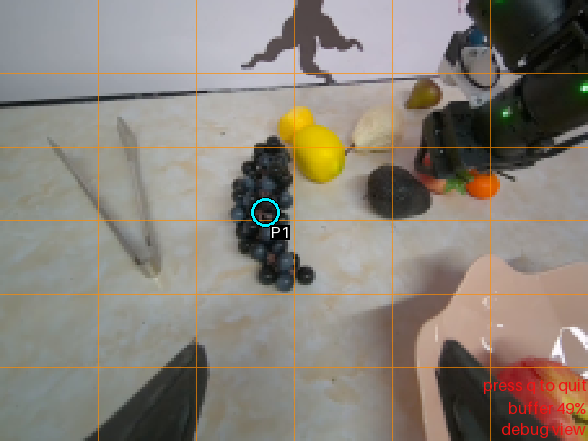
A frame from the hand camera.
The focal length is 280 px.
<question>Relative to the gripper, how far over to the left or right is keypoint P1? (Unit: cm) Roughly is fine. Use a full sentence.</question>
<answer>The side offset from the fingertips to keypoint P1 works out to 6 centimetres to the left.</answer>
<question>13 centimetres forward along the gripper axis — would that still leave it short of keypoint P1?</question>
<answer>Yes</answer>
